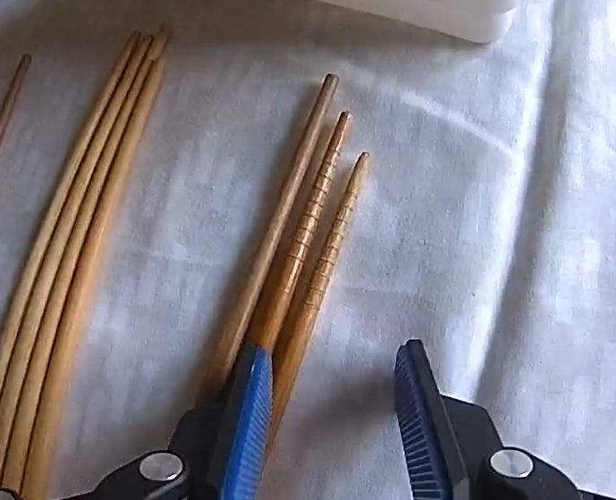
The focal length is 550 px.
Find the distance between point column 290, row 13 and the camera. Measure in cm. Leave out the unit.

16.9

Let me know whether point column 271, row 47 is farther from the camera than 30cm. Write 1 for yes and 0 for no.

0

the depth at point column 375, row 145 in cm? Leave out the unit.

15.0

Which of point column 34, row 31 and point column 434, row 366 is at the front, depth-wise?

point column 434, row 366

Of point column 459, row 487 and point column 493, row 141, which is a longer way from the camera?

point column 493, row 141

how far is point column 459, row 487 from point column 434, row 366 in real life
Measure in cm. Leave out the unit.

5.4

